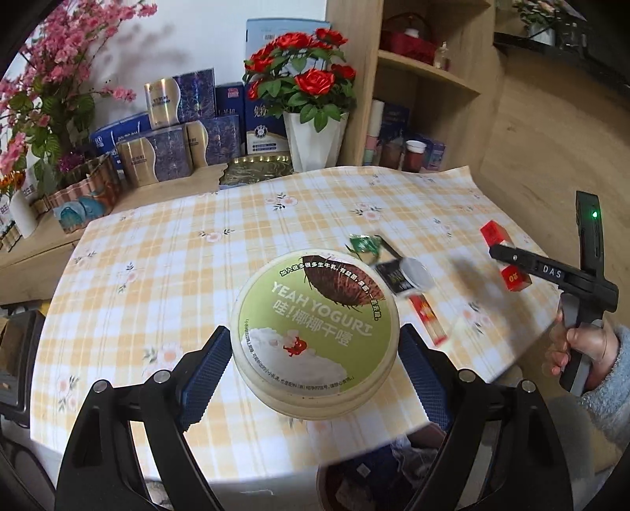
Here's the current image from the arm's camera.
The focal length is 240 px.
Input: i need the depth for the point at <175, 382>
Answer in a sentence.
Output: It's roughly 6.8 centimetres from the lens.
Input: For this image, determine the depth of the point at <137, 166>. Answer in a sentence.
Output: It's about 57.0 centimetres away.
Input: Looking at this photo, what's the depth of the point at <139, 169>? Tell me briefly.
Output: Roughly 57.9 centimetres from the viewpoint.
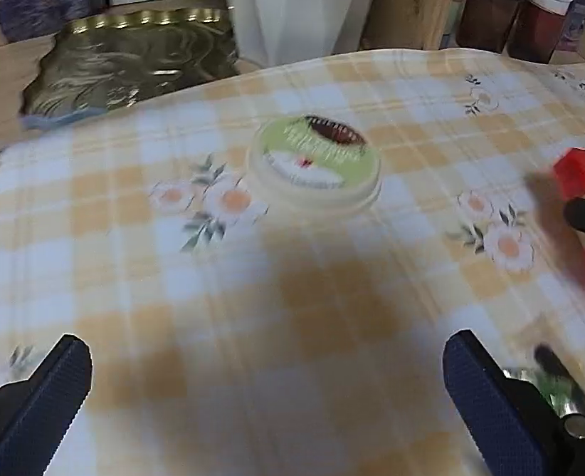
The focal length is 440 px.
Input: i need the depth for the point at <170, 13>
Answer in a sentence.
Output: It's roughly 45.2 centimetres from the lens.
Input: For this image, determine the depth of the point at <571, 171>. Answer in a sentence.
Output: It's about 23.0 centimetres away.
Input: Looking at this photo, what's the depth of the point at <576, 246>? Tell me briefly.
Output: Roughly 26.6 centimetres from the viewpoint.
